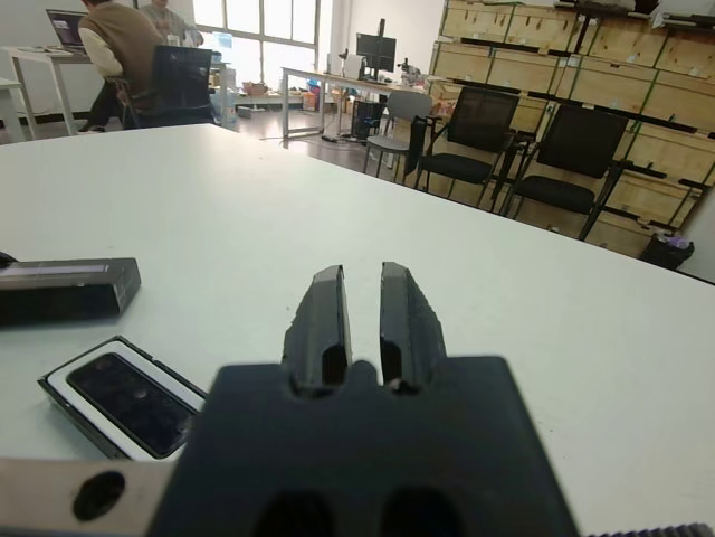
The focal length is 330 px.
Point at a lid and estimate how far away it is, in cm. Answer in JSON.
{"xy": [63, 289], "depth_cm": 23.2}
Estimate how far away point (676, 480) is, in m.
0.21
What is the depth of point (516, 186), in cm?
216.1
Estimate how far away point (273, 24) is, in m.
4.28
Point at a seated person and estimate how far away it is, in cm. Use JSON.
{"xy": [117, 44], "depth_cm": 168.1}
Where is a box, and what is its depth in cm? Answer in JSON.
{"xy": [113, 394], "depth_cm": 18.4}
